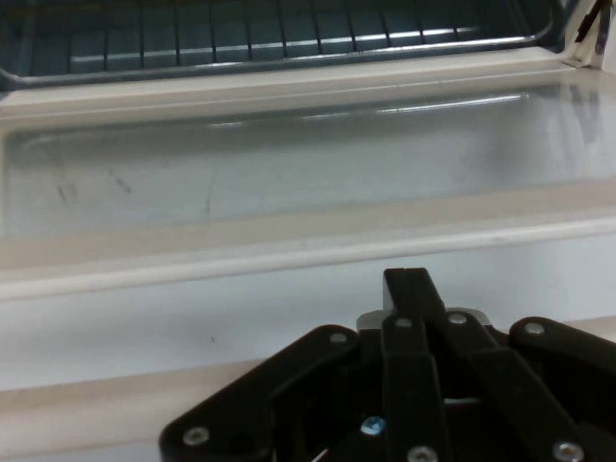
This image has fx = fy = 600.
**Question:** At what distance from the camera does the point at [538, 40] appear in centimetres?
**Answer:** 43 centimeters.

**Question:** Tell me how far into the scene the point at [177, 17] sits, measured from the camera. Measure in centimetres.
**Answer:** 46 centimeters.

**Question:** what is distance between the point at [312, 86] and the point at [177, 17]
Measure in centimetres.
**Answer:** 13 centimeters.

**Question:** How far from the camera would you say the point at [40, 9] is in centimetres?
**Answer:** 45 centimeters.

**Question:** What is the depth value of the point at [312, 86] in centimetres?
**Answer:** 42 centimeters.

